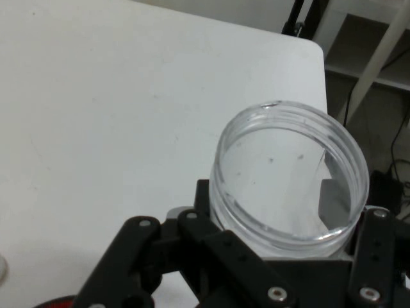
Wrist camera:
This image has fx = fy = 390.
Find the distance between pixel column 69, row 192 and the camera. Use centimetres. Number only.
45.7

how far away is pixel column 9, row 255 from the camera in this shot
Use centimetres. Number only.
40.5

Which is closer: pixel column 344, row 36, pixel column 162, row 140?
pixel column 162, row 140

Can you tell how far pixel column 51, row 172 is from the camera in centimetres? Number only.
47.0

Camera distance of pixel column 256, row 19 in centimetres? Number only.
106.2

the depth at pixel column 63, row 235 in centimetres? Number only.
42.6

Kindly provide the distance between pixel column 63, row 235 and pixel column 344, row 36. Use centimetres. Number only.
116.2

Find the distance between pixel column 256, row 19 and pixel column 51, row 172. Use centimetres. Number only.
77.9

